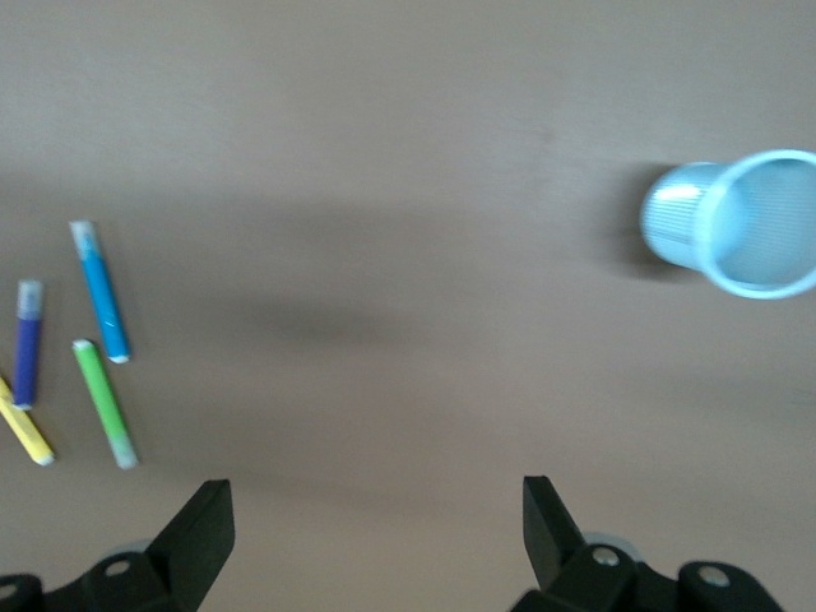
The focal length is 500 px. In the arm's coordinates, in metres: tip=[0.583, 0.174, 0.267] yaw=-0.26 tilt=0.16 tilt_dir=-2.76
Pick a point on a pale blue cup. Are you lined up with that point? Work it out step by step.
Pale blue cup: pixel (675, 217)
Where the gripper would land: (434, 312)
Error right in the image ≈ 0.168 m
Error up in the image ≈ 0.082 m
Image right, in the arm's axes = (cos(yaw), sin(yaw)) = (cos(-0.26), sin(-0.26)) = (0.966, -0.257)
Image up, in the arm's axes = (-sin(yaw), cos(yaw)) = (0.257, 0.966)
Move = error right · image right + error up · image up = 0.168 · (0.966, -0.257) + 0.082 · (0.257, 0.966) = (0.183, 0.036) m
New position = tip + move = (0.583, 0.174) + (0.183, 0.036) = (0.766, 0.210) m
Distance to move = √(0.183² + 0.036²) = 0.187 m
Lined up (within 0.02 m)? 0.187 ≥ 0.02, so no
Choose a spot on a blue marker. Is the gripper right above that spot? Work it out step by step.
Blue marker: pixel (102, 290)
Where the gripper would land: (434, 312)
Error right in the image ≈ -0.299 m
Error up in the image ≈ 0.020 m
Image right, in the arm's axes = (cos(yaw), sin(yaw)) = (cos(-0.26), sin(-0.26)) = (0.966, -0.257)
Image up, in the arm's axes = (-sin(yaw), cos(yaw)) = (0.257, 0.966)
Move = error right · image right + error up · image up = -0.299 · (0.966, -0.257) + 0.020 · (0.257, 0.966) = (-0.284, 0.096) m
New position = tip + move = (0.583, 0.174) + (-0.284, 0.096) = (0.299, 0.270) m
Distance to move = √((-0.284)² + 0.096²) = 0.300 m
Lined up (within 0.02 m)? 0.300 ≥ 0.02, so no
